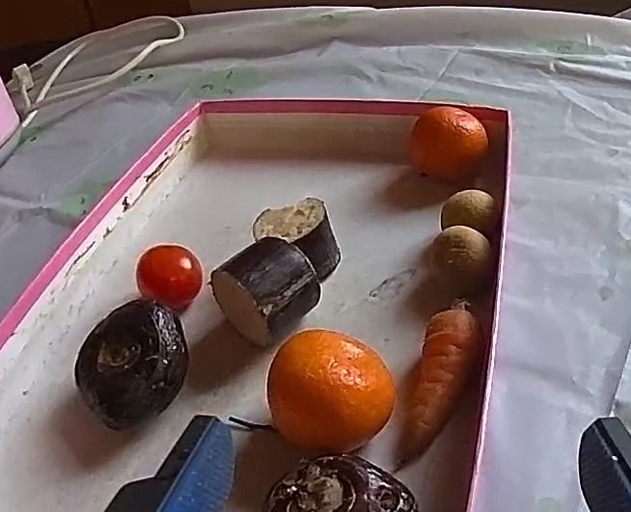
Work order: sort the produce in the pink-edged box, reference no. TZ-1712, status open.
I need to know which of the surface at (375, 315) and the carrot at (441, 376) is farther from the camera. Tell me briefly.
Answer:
The surface at (375, 315), I'd say.
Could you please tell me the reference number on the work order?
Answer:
TZ-1712
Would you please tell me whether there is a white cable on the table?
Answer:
Yes, there is.
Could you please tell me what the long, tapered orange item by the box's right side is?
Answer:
A carrot
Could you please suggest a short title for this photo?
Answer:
Assorted produce in a shallow box
